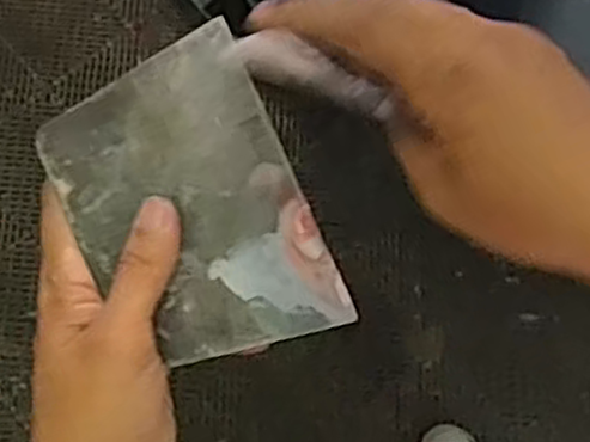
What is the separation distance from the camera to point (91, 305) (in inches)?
14.24

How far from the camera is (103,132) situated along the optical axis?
1.254 feet

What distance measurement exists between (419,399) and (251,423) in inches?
11.24

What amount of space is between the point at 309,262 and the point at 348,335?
1.16 m

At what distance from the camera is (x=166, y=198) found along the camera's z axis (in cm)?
37.4

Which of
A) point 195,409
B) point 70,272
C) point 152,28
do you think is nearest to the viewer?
point 70,272

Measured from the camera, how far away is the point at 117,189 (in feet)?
1.24

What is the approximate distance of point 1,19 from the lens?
1637 mm

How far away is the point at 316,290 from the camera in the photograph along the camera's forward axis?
394 mm

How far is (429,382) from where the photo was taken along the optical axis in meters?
1.53

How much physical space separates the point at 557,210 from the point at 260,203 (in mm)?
122

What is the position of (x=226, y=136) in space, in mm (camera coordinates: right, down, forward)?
(-31, -38, 392)

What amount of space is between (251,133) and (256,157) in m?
0.01

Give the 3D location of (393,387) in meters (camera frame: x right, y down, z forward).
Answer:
(0.162, 0.283, 1.528)

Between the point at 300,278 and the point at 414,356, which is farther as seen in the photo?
the point at 414,356

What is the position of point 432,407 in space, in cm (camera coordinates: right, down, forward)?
(22.7, 31.4, 152.2)

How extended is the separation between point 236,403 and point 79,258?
1.14 meters

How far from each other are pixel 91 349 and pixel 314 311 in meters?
0.10

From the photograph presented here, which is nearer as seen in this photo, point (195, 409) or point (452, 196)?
point (452, 196)

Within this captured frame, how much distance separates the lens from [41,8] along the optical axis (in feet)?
5.44

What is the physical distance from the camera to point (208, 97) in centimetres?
39.1

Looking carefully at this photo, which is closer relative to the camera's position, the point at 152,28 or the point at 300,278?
the point at 300,278

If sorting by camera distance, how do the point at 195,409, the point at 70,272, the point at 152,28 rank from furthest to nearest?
the point at 152,28, the point at 195,409, the point at 70,272
